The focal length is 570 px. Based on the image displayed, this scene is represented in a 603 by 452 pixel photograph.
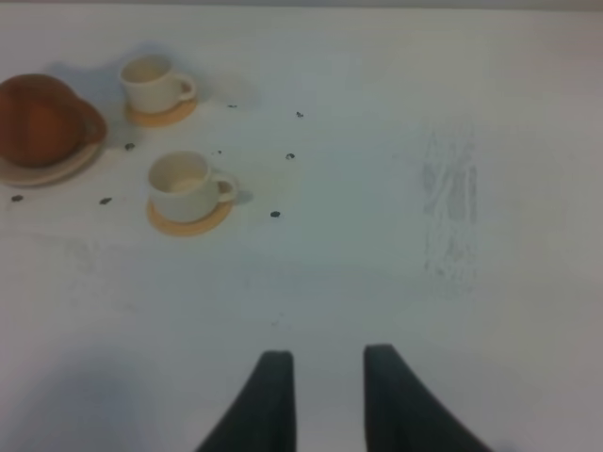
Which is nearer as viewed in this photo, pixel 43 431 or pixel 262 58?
pixel 43 431

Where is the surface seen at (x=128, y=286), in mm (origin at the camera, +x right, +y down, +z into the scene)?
(-134, 45, 442)

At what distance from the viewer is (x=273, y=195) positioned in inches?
19.52

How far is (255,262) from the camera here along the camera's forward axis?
44.8 centimetres

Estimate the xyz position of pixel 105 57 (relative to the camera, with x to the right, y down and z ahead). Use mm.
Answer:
(-227, -195, 665)

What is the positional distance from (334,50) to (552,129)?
0.247m

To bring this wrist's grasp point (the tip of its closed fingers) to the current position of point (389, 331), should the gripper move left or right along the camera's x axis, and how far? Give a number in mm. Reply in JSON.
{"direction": "right", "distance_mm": 57}

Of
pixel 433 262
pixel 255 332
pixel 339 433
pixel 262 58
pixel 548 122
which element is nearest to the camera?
pixel 339 433

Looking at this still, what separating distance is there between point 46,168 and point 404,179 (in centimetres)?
32.5

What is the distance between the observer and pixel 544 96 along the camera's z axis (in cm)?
55.5

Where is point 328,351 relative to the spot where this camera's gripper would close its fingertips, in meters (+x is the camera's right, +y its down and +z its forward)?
(0.014, 0.055, 0.271)

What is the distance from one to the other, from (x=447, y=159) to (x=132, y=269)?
0.283m

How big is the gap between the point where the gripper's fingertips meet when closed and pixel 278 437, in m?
0.017

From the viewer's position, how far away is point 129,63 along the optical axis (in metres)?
0.569

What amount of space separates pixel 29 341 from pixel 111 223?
0.383ft

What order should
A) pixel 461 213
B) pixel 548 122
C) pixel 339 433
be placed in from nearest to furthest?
pixel 339 433 < pixel 461 213 < pixel 548 122

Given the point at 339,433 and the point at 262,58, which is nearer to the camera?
the point at 339,433

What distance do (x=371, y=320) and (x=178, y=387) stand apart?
13.9cm

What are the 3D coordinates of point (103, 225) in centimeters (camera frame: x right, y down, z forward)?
(-17.0, -0.2, 48.8)

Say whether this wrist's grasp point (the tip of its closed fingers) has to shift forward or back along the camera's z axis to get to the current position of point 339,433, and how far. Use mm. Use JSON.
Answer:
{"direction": "forward", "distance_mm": 234}

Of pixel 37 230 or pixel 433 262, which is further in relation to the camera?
pixel 37 230

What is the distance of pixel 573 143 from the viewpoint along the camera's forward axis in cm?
50.8

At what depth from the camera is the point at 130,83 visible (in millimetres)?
547

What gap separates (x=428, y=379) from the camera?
98 mm

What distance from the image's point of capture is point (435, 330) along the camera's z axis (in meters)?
0.395

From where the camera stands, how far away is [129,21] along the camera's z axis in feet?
2.345

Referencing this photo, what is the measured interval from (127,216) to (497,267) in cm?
30.3
